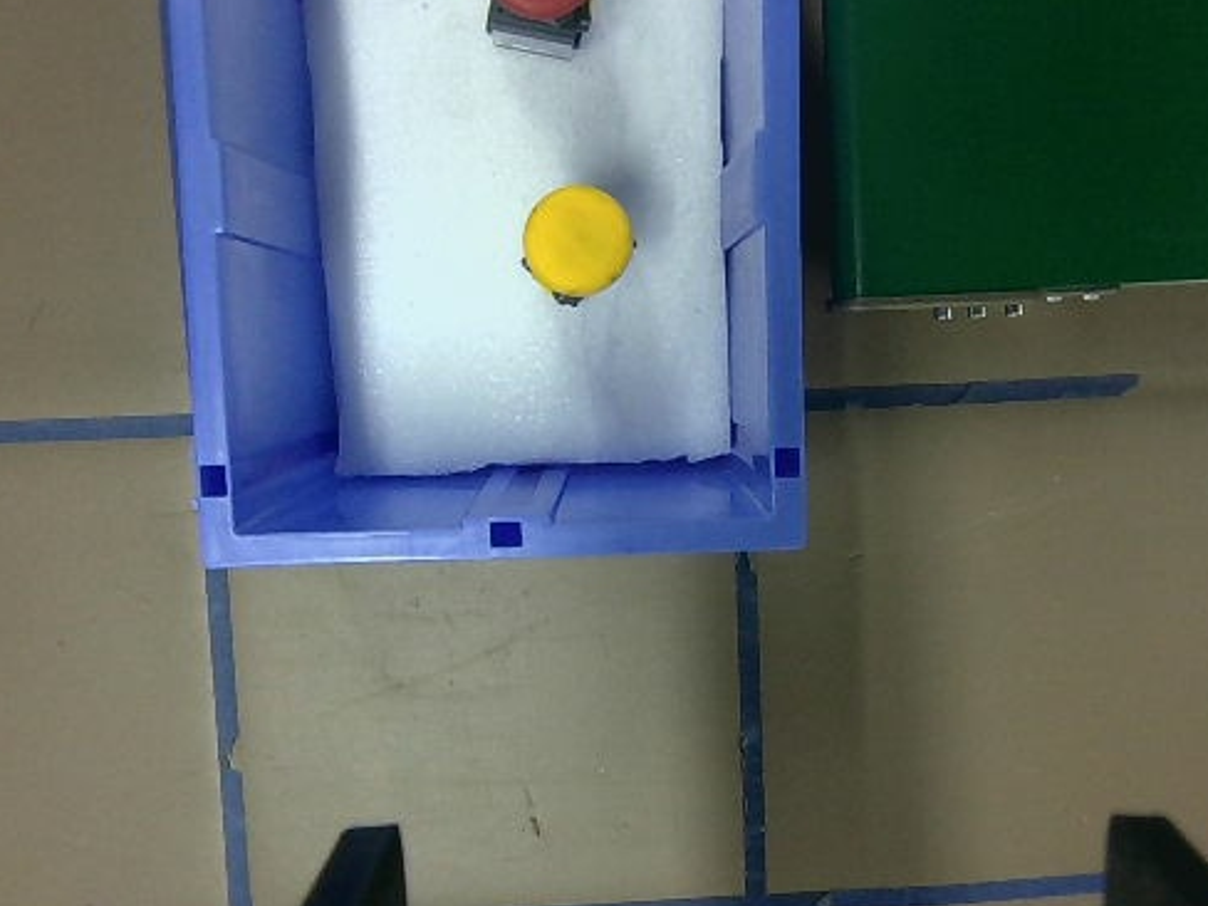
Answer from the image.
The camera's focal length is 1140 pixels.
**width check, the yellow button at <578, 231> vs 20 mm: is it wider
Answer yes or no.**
yes

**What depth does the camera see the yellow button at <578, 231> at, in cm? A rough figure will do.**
roughly 41 cm

